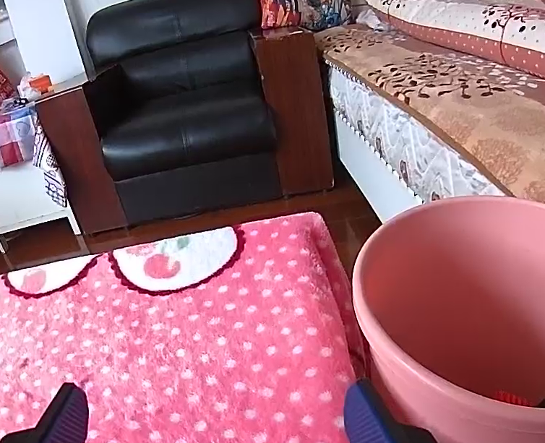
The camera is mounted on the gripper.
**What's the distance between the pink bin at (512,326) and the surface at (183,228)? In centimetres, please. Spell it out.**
One hundred twenty-two centimetres

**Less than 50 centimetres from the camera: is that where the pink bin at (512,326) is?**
Yes

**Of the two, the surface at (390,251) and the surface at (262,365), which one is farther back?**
The surface at (390,251)

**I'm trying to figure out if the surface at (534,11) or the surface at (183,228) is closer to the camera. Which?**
The surface at (534,11)

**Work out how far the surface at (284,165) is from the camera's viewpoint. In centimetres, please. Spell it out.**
One hundred forty-four centimetres

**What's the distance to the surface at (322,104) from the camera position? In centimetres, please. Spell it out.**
One hundred thirty-six centimetres

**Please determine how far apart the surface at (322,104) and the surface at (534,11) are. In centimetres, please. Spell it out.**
Seventy-five centimetres

